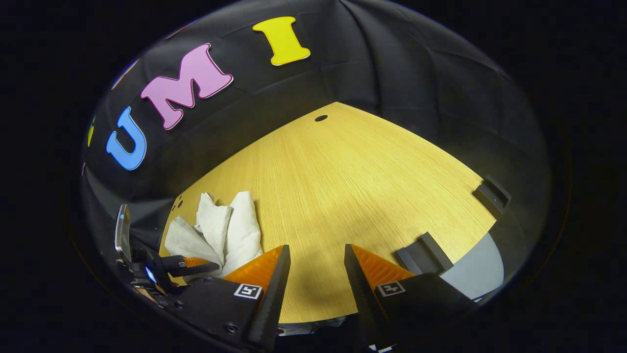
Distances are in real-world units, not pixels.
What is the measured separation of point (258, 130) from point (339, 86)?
45.9 centimetres

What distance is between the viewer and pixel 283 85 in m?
0.54

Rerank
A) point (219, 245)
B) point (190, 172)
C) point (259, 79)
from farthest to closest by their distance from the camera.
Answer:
point (190, 172), point (259, 79), point (219, 245)

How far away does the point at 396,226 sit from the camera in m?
0.20

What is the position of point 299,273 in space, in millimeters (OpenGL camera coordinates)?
(-24, -165, -206)

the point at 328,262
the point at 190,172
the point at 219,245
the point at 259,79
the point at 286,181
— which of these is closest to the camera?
the point at 328,262

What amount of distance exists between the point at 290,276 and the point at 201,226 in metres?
0.26

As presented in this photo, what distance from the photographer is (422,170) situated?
0.784 feet

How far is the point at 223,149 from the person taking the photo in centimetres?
65.9

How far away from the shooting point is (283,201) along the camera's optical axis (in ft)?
1.11

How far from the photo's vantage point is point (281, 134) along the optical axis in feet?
2.06

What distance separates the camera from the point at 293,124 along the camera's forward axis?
2.156 feet

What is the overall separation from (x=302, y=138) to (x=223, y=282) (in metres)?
0.52

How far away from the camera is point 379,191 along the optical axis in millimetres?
254

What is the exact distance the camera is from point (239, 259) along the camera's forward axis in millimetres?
243

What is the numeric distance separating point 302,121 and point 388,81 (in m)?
0.45

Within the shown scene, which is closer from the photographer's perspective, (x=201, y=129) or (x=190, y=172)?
(x=201, y=129)

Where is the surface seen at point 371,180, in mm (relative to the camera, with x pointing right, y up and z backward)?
(107, 1, -281)

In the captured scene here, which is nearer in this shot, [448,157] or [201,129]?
[448,157]

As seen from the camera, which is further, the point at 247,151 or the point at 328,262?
the point at 247,151

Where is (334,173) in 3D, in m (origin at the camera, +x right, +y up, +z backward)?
(0.043, 0.017, -0.336)

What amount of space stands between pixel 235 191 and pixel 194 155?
0.40 m

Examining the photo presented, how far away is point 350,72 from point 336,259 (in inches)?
31.21
